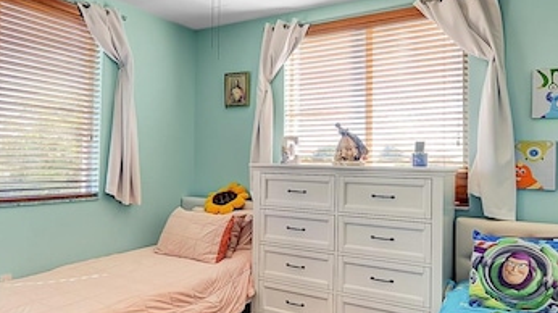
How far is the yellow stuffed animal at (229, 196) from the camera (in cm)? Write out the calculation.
Edges: (206, 212), (247, 190)
True span ≈ 39.2 cm
Apparent span = √((247 - 206)² + (212 - 190)²) = 47 px
Focal length ≈ 440 px
Distance = focal length × true span / apparent span = 440 × 39.2 / 47 = 367.0 cm
